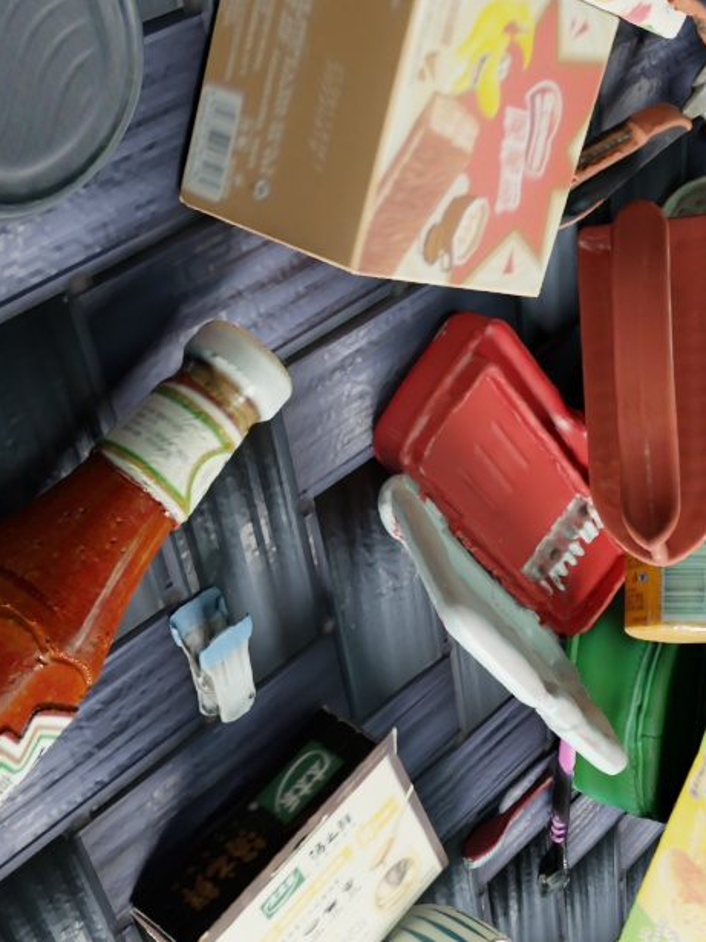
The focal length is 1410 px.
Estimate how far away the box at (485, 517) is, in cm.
60.4
